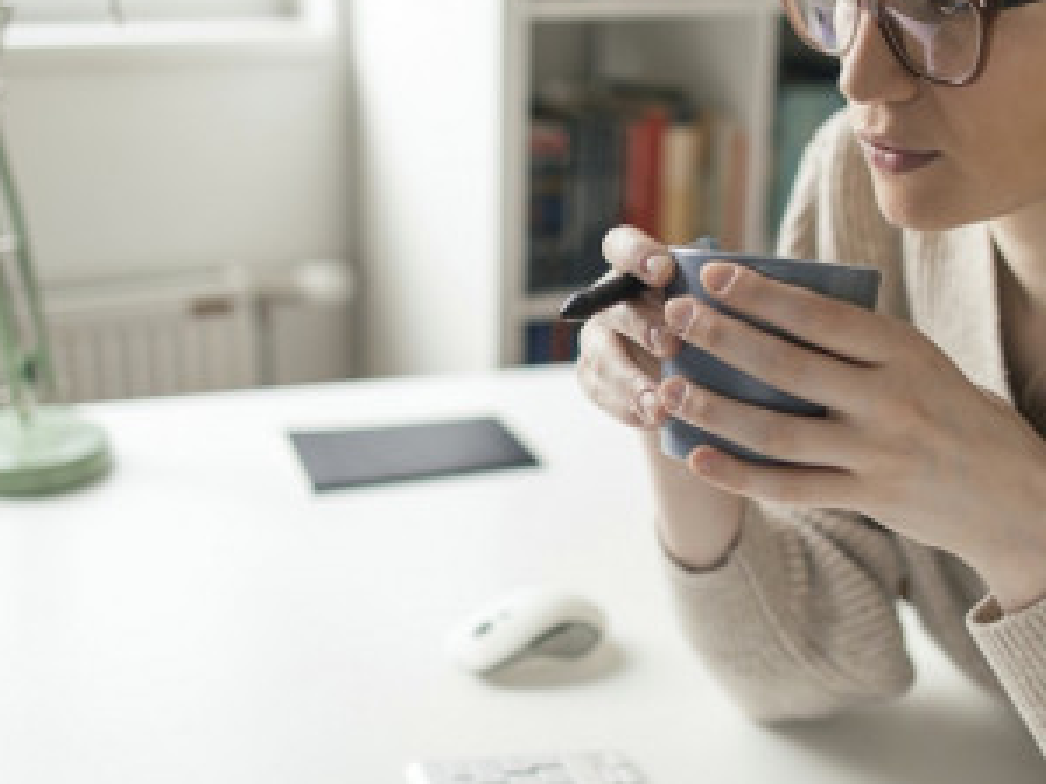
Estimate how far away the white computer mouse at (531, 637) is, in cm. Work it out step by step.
Edges: (454, 646), (606, 619)
True span ≈ 10.1 cm
Span in the image = √((606 - 454)² + (646 - 619)²) = 154 px
Focal length ≈ 1530 px
Depth = focal length · true span / span in the image = 1530 · 10.1 / 154 = 100.3 cm
